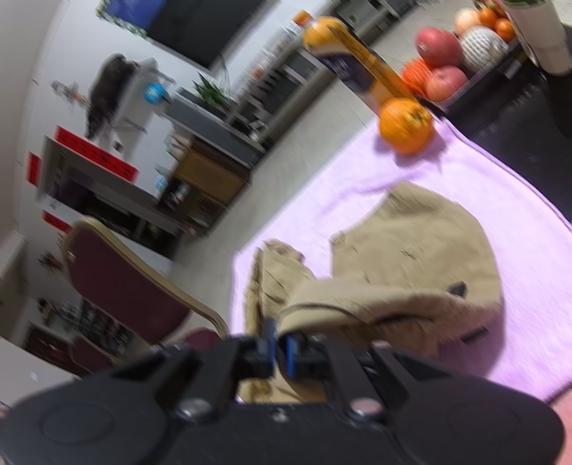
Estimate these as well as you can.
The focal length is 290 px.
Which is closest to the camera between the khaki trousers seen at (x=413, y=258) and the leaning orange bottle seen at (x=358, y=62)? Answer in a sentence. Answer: Looking at the khaki trousers seen at (x=413, y=258) and the leaning orange bottle seen at (x=358, y=62), what sits nearer the lens is the khaki trousers.
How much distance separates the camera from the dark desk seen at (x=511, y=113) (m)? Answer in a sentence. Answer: The dark desk seen at (x=511, y=113) is at a depth of 0.327 metres.
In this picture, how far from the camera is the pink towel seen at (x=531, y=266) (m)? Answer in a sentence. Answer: Looking through the camera, the pink towel seen at (x=531, y=266) is about 0.230 metres away.
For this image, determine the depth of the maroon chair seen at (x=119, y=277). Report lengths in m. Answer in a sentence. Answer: The maroon chair seen at (x=119, y=277) appears at a camera distance of 0.711 metres.
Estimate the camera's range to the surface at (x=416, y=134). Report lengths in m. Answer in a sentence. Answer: Along the camera's viewing axis, the surface at (x=416, y=134) is 0.404 metres out.
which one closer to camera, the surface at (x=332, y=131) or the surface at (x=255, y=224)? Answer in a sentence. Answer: Of the surface at (x=332, y=131) and the surface at (x=255, y=224), the one in front from the camera's view is the surface at (x=332, y=131).
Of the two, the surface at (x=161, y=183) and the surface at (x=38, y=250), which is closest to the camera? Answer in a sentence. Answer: Between the surface at (x=161, y=183) and the surface at (x=38, y=250), the lens is nearest to the surface at (x=161, y=183).
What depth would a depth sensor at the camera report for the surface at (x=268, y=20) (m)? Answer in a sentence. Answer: Measured from the camera, the surface at (x=268, y=20) is 1.879 metres away.
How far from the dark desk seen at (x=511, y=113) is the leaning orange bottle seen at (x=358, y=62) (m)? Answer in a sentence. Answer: The dark desk seen at (x=511, y=113) lies at a distance from the leaning orange bottle seen at (x=358, y=62) of about 0.267 metres.
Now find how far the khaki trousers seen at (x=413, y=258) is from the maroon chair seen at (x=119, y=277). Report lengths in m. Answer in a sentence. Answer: The vector from the maroon chair seen at (x=119, y=277) to the khaki trousers seen at (x=413, y=258) has a length of 0.728 metres.
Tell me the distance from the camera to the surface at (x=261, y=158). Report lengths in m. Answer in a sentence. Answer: Along the camera's viewing axis, the surface at (x=261, y=158) is 2.504 metres out.
